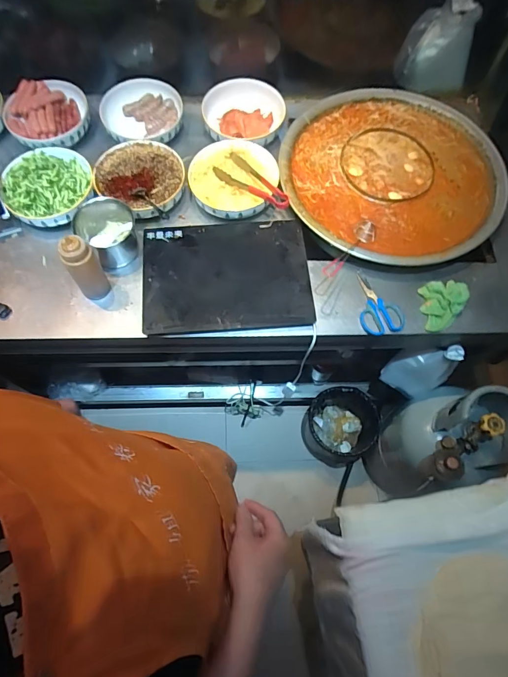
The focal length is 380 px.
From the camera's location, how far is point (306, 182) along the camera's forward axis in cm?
104.8

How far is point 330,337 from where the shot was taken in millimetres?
918

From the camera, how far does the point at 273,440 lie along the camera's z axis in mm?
1589

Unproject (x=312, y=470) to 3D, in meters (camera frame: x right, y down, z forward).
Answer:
(0.235, 0.540, 1.525)

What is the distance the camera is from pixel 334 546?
2.146 feet

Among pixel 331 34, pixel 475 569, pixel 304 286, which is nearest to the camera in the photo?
pixel 475 569

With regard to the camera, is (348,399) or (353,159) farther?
(348,399)

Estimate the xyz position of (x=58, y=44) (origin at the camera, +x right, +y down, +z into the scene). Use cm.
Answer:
(-54.4, -80.8, 112.3)

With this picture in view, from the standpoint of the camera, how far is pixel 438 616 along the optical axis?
23.26 inches

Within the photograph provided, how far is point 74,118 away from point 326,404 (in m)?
1.240

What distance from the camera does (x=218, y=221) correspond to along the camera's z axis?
101.5 centimetres

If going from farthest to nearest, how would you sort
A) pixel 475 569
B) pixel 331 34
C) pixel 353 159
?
pixel 331 34 → pixel 353 159 → pixel 475 569

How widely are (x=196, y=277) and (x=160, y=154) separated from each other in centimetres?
36.5

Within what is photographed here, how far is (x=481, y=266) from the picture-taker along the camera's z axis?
1.012 metres

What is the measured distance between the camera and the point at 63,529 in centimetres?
22.5

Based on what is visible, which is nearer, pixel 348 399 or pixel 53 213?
pixel 53 213

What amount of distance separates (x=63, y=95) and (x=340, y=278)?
91.3 centimetres

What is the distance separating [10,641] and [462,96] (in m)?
1.553

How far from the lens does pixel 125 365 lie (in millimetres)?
1214

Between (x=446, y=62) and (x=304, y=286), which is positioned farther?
(x=446, y=62)

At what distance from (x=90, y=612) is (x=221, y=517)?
29.1 centimetres

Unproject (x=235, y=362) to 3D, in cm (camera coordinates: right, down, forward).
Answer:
(-6.1, 8.2, 123.8)

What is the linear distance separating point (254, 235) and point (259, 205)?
7.1 centimetres
